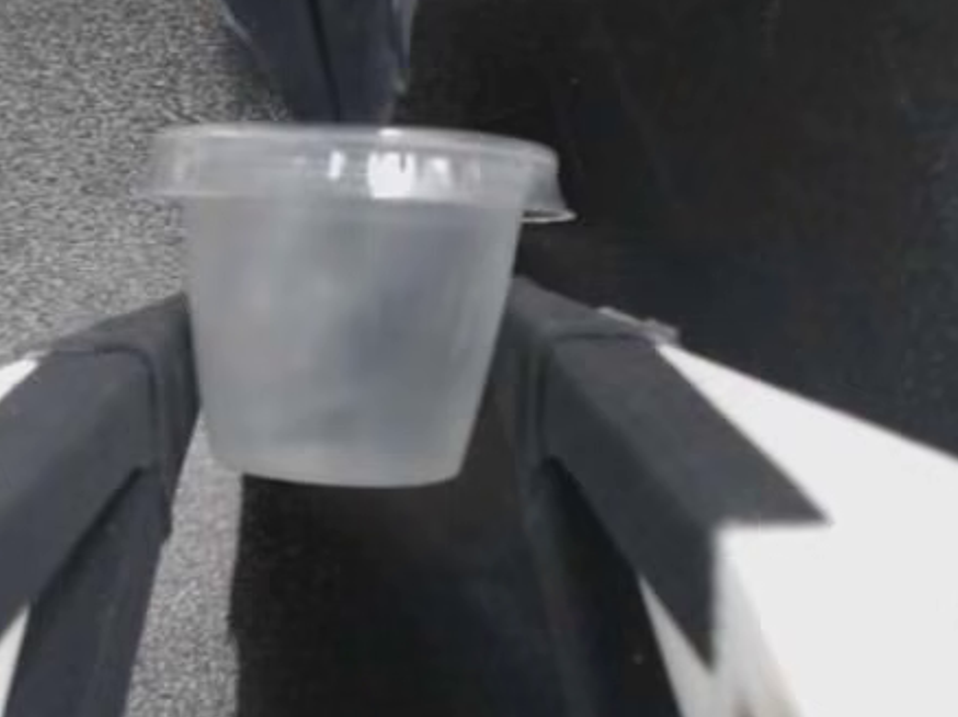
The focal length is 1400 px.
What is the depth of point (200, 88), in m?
0.183
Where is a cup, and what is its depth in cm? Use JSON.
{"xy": [340, 325], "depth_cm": 10.6}
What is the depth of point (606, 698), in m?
0.100
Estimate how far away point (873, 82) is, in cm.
15.2
